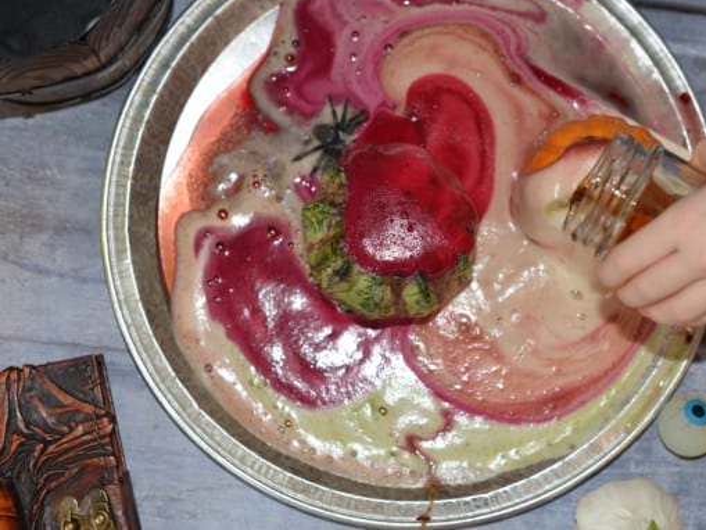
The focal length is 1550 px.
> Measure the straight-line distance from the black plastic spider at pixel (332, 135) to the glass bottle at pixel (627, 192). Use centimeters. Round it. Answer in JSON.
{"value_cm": 17}
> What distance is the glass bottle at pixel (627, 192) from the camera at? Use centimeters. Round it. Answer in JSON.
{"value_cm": 71}
